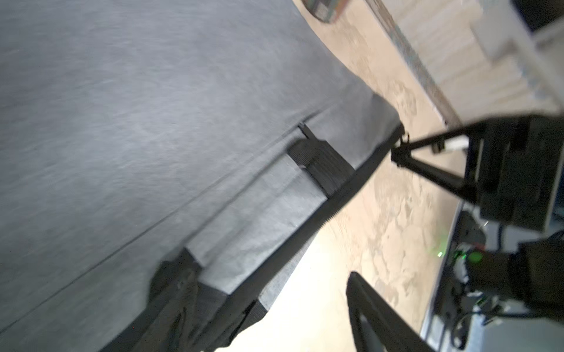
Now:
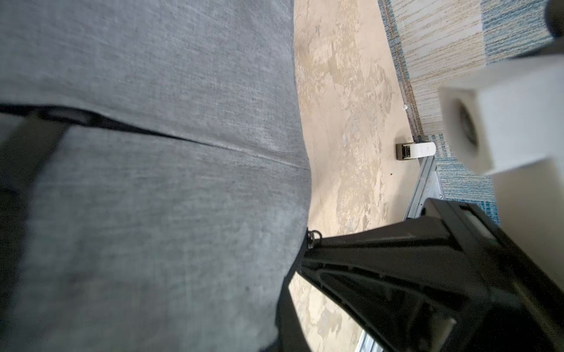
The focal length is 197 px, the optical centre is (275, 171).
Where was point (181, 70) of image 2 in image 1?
[263, 108]
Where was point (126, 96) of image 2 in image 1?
[245, 122]
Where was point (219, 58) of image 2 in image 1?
[278, 99]
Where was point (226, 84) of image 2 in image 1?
[283, 111]
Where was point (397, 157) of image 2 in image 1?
[431, 153]
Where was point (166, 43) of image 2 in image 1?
[255, 98]
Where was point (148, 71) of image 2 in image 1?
[251, 111]
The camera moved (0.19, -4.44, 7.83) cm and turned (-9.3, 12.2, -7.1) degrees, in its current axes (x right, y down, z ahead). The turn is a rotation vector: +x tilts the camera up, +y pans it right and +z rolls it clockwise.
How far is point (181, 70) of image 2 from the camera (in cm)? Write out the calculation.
In image 1: (263, 108)
Lens distortion: small, but non-square pixels can throw off triangulation
Depth ≈ 8.7 cm
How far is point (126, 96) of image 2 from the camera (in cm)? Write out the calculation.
In image 1: (245, 122)
Lens distortion: small
Without the rotation = (245, 122) rotated by (9.3, -12.2, 7.1) degrees = (206, 76)
Parallax in x = 206 - 126 = 80 px
Pixels from centre = 206 - 275 = -69 px
Depth = (focal length × move right - pixels from centre × move ahead) / parallax = (197 × 0.19 - (-69) × 7.83) / 80 = (37.43 - (-540.27)) / 80 = 577.7 / 80 = 7.2 cm
